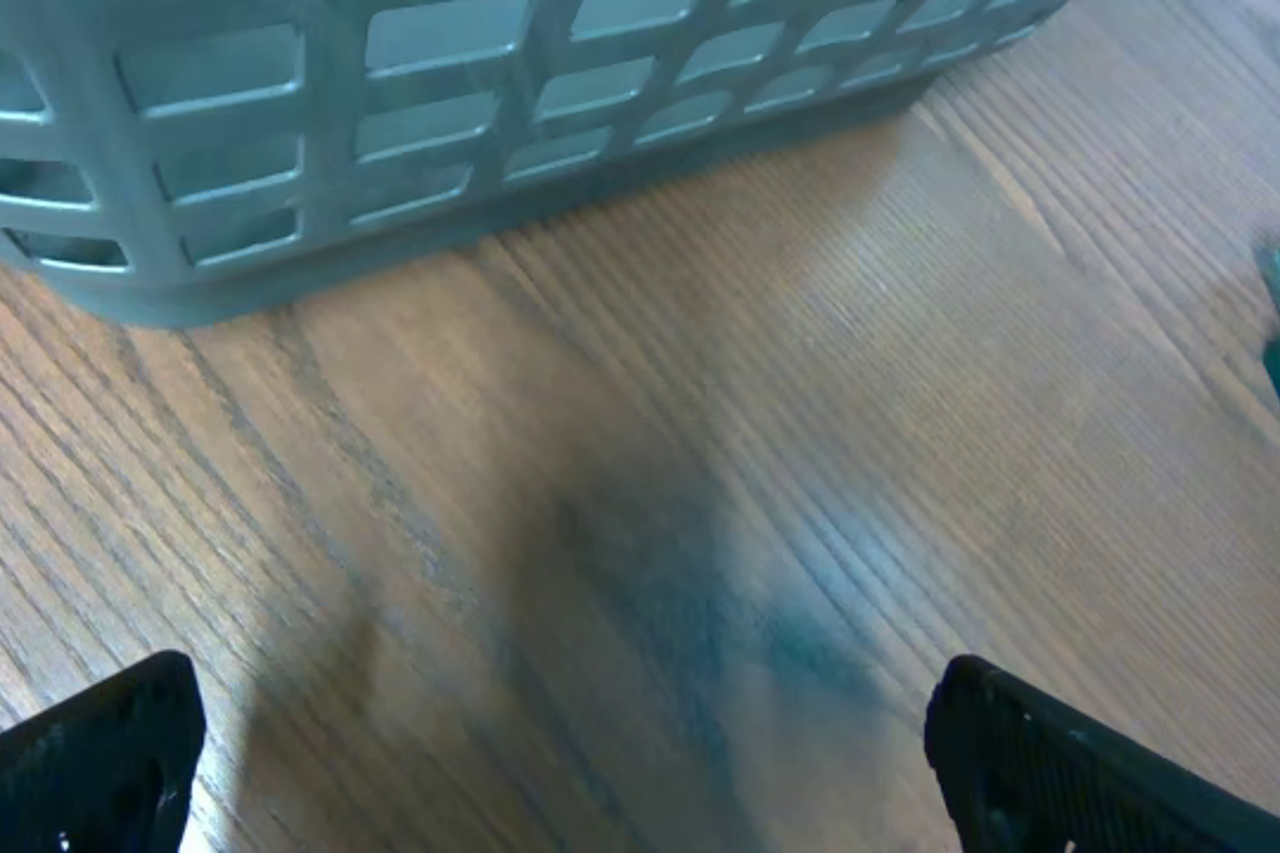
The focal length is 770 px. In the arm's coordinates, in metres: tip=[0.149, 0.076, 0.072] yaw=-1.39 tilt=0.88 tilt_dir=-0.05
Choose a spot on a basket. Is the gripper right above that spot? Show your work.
Basket: pixel (506, 119)
Spot straight below the gripper: (449, 721)
Error right in the image ≈ -0.007 m, after correcting for the viewing angle (in raw pixels, the point is right of the landing spot)
Error up in the image ≈ 0.109 m
Image right, in the arm's axes = (cos(yaw), sin(yaw)) = (cos(-1.39), sin(-1.39)) = (0.180, -0.984)
Image up, in the arm's axes = (-sin(yaw), cos(yaw)) = (0.984, 0.180)
Move = error right × image right + error up × image up = -0.007 × (0.180, -0.984) + 0.109 × (0.984, 0.180) = (0.106, 0.027) m
New position = tip + move = (0.149, 0.076) + (0.106, 0.027) = (0.255, 0.103) m
Length of the move = √(0.106² + 0.027²) = 0.109 m
Lined up (within 0.02 m)? 0.109 ≥ 0.02, so no
